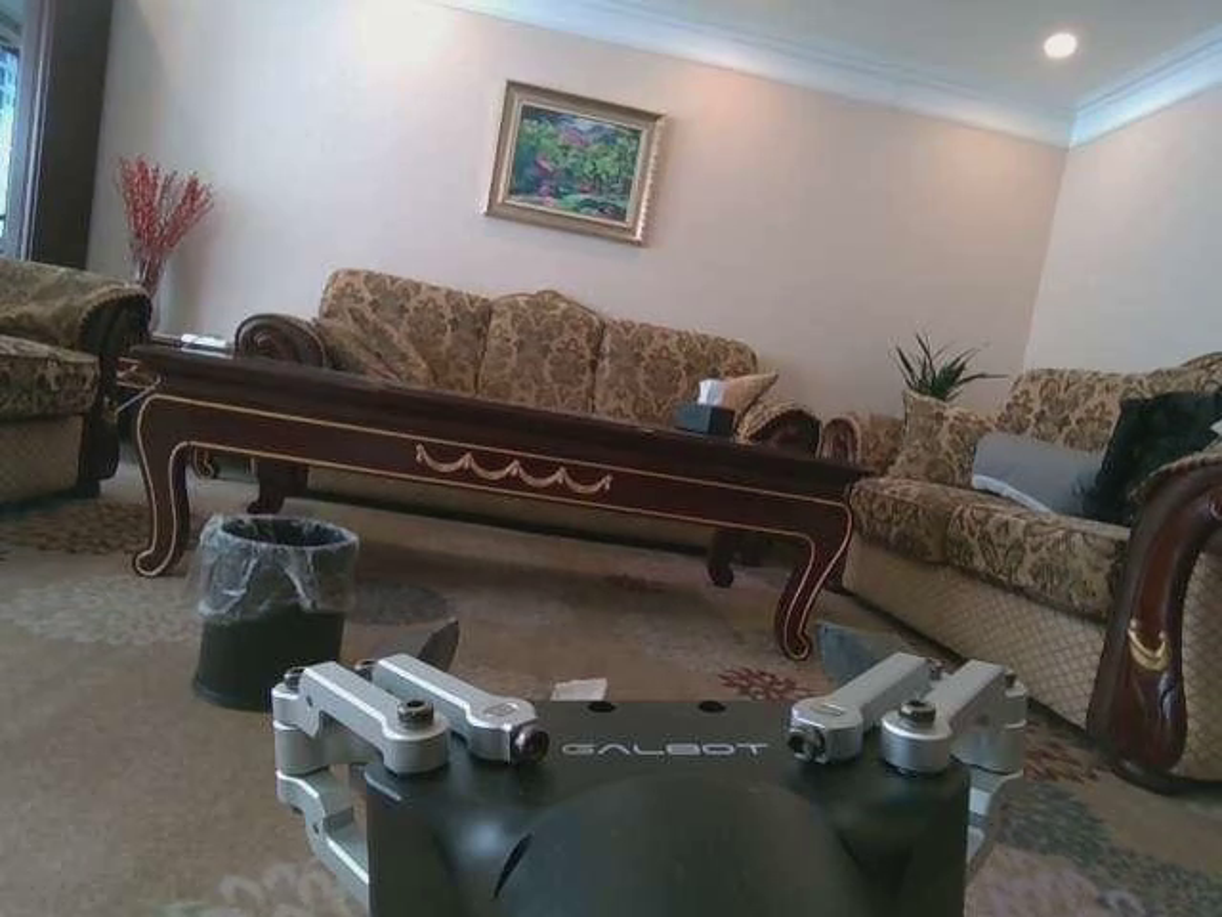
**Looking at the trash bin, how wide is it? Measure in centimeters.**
21.1 centimeters.

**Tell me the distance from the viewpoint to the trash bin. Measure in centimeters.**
111.2 centimeters.

